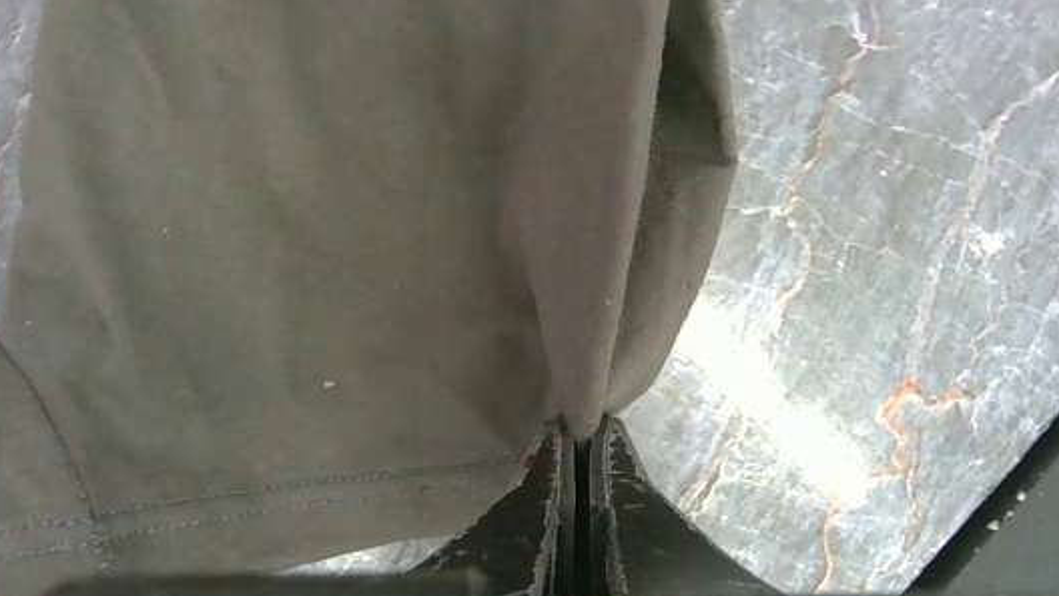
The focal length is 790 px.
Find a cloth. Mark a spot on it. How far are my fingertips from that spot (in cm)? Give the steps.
Where the fingertips would meet: at (586, 439), depth: about 14.9 cm
Cloth: at (380, 147), depth: about 18.1 cm
Ahead = object depth - fingertip depth = 18.1 - 14.9 = 3.2 cm
Right of the fingertips: about -4.8 cm
Down from the fingertips: about -6.3 cm
Straight-line distance = sqrt(ahead^2 + right^2 + down^2) = sqrt(3.2^2 + (-4.8)^2 + (-6.3)^2) = 8.5 cm
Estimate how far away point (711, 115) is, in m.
0.192
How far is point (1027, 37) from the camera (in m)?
0.220
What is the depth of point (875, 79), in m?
0.211
